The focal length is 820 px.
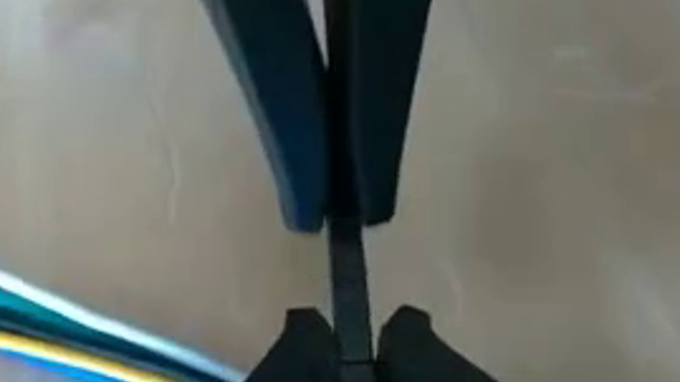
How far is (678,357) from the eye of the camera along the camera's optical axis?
12.2cm

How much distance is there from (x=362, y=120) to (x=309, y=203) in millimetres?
14

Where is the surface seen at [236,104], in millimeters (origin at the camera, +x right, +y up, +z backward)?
(-20, 16, -157)

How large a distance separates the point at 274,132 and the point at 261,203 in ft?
0.12

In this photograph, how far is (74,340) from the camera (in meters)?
0.12

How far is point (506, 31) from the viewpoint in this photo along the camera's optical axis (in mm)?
165

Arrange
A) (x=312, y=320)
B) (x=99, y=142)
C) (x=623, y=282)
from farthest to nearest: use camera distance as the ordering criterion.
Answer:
1. (x=99, y=142)
2. (x=623, y=282)
3. (x=312, y=320)

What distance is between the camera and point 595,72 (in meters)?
0.16

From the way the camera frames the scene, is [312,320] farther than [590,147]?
No

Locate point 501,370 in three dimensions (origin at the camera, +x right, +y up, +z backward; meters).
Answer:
(0.023, -0.026, -0.121)

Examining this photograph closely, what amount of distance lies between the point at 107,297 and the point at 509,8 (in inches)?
3.83

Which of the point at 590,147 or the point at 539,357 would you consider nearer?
the point at 539,357

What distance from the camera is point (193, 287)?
133mm

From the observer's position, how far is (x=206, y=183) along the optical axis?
146 mm

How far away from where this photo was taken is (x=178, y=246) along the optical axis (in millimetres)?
138

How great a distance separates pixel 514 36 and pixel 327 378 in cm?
10.0

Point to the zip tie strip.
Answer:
(345, 287)

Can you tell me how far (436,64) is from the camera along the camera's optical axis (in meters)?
0.16
